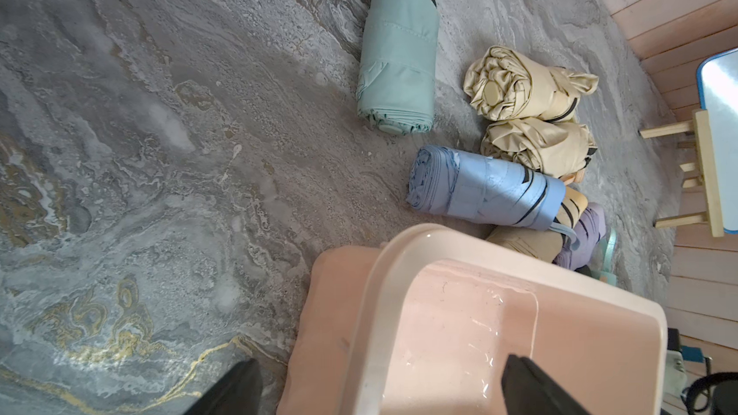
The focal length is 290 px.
How much approach distance remains between the fingertips and the pale pink plastic storage box at (420, 360)?
A) 13 cm
B) 28 cm
-> A
Measure the sideways offset of the pale pink plastic storage box at (420, 360) from the jaws.
A) 4 cm left
B) 4 cm right
-> B
